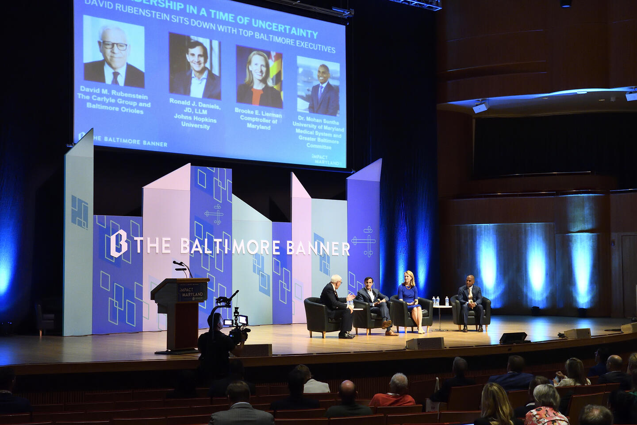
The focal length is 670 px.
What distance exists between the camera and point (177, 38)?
10023mm

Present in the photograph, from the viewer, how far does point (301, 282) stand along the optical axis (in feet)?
37.2

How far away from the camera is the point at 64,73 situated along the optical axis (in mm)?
9430

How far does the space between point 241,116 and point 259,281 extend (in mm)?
2675

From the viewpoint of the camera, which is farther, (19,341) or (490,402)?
(19,341)

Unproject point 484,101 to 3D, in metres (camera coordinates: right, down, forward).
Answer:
(3.44, -2.30, 13.84)

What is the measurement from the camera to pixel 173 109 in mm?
9930

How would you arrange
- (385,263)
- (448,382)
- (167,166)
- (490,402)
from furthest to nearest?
(385,263)
(167,166)
(448,382)
(490,402)

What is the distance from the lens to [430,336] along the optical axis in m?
9.09

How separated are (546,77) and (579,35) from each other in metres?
0.95

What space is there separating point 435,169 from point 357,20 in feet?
11.2

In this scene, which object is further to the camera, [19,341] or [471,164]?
[471,164]

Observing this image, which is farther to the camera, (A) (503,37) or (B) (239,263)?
(A) (503,37)

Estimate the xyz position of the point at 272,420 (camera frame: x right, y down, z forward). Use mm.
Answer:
(-211, 949, 3059)

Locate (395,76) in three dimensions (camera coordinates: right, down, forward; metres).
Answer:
(1.52, -2.69, 13.23)

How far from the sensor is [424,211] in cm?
1348

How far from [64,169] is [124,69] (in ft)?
5.45

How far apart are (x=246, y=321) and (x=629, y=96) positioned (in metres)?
8.63

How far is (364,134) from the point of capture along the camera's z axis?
499 inches

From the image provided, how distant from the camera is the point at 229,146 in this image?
1052 centimetres

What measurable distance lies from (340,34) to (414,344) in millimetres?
6823

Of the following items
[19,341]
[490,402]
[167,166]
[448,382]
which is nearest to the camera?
[490,402]

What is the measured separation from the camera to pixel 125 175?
991 cm
